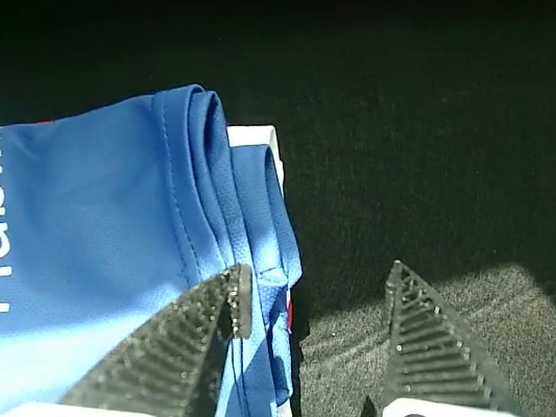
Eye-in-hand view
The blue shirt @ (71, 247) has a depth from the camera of 0.166 m.
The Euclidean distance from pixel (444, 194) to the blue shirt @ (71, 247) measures 0.209 m.
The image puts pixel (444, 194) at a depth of 0.284 m.
